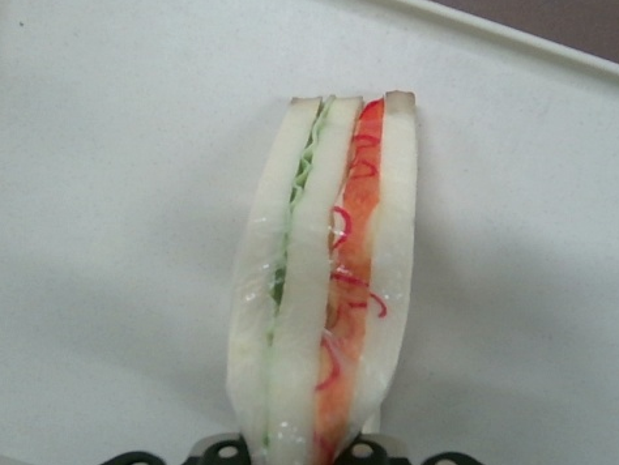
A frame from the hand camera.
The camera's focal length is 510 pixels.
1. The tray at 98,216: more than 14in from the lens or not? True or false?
false
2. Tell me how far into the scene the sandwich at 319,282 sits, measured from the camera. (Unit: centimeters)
roughly 13.7cm
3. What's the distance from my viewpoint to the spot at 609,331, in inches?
roughly 7.8in
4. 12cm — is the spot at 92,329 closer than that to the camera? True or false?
false
